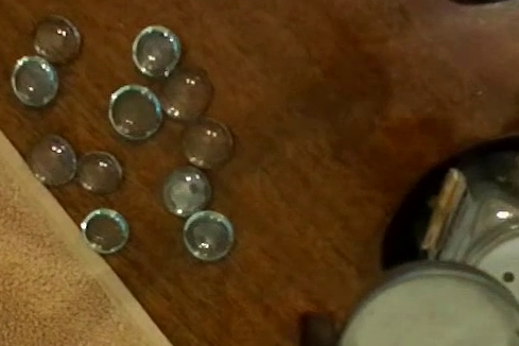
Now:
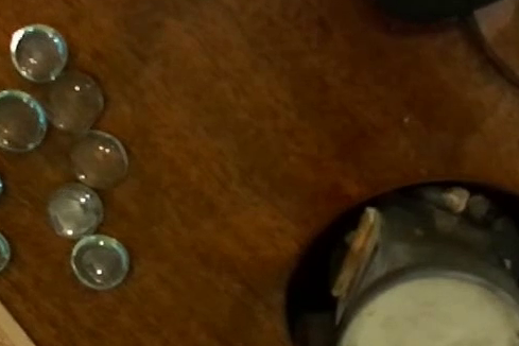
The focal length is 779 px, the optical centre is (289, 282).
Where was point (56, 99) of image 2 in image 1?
[170, 92]
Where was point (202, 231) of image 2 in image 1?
[298, 204]
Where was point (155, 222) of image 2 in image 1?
[256, 197]
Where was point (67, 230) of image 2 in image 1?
[178, 209]
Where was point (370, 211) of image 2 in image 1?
[454, 172]
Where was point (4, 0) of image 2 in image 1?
[126, 8]
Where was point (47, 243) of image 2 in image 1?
[161, 222]
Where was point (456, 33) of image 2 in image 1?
out of view
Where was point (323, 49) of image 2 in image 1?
[403, 33]
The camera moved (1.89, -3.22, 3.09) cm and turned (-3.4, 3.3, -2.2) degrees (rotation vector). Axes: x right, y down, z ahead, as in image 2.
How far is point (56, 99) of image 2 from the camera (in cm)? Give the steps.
Same point in image 1: (170, 92)
Lens distortion: small
With the camera's turn undone = (170, 92) rotated by (3.4, -3.3, 2.2) degrees = (130, 35)
Parallax in x = 130 - 56 = 74 px
Pixels from centre = 130 - 289 = -159 px
Depth = (focal length * move right - pixels from centre * move ahead) / parallax = (779 * 1.89 - (-159) * 3.09) / 74 = (1472.31 - (-491.31)) / 74 = 1963.62 / 74 = 26.5 cm
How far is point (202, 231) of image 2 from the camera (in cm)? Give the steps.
Same point in image 1: (298, 204)
Lens distortion: small
With the camera's turn undone = (298, 204) rotated by (3.4, -3.3, 2.2) degrees = (257, 156)
Parallax in y = 156 - 231 = -75 px
Pixels from centre = 156 - 282 = -126 px
Depth = (focal length * move down - pixels from centre * move ahead) / parallax = (779 * (-3.22) - (-126) * 3.09) / (-75) = (-2508.38 - (-389.34)) / (-75) = -2119.04 / (-75) = 28.3 cm
